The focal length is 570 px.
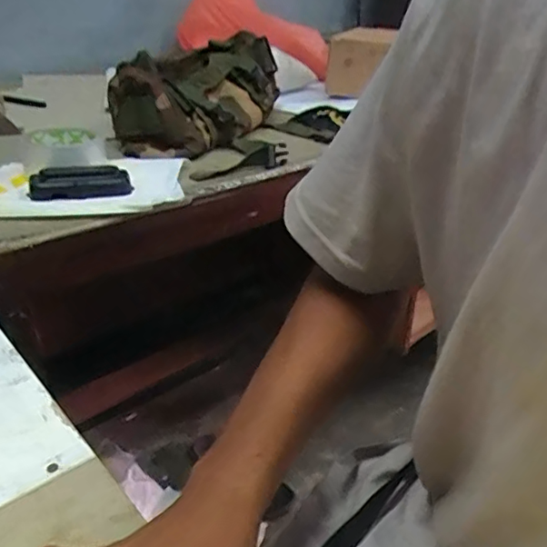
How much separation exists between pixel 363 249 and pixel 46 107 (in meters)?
0.78

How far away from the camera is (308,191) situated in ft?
1.40

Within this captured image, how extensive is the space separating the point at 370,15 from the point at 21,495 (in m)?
1.64

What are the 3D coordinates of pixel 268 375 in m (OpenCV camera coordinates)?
(-0.003, 0.071, 0.392)

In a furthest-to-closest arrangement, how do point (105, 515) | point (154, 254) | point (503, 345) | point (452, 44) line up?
point (154, 254)
point (105, 515)
point (452, 44)
point (503, 345)

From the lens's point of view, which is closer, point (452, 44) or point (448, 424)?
point (452, 44)

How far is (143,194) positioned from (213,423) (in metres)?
0.93

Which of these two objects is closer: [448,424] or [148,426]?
[448,424]

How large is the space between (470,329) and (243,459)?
153 mm

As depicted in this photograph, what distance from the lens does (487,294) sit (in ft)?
0.85

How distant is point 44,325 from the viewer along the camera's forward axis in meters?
0.65

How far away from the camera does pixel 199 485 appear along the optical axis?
32.8cm

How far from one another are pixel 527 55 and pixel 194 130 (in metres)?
0.59

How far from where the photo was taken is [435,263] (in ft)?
1.15

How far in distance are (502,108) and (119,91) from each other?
0.62 m

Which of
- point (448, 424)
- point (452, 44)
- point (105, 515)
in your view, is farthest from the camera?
point (105, 515)

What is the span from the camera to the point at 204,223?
0.70m

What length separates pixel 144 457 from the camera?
1.25m

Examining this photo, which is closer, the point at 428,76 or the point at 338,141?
the point at 428,76

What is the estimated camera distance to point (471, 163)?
0.29m

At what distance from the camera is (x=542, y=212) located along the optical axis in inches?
8.90

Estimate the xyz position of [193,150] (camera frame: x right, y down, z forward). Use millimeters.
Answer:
(-110, -169, 775)

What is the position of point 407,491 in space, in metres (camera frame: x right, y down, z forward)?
(0.096, 0.155, 0.404)
